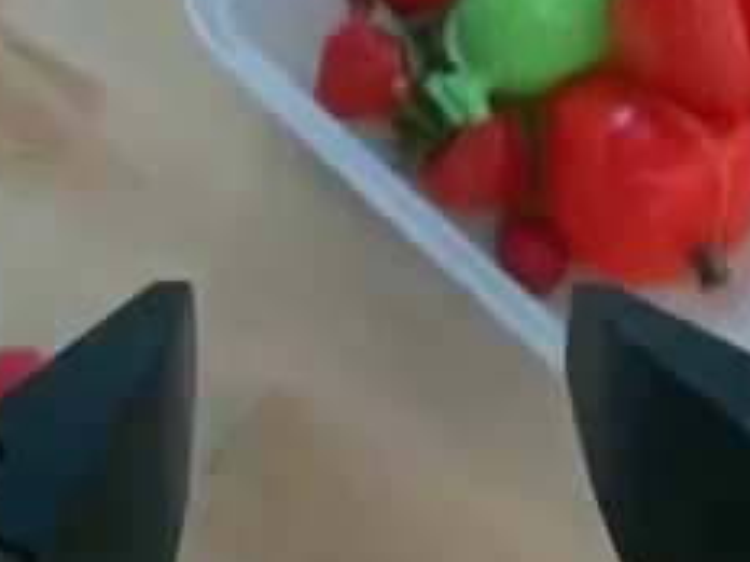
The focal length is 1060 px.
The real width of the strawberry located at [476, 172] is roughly 2.7 cm.
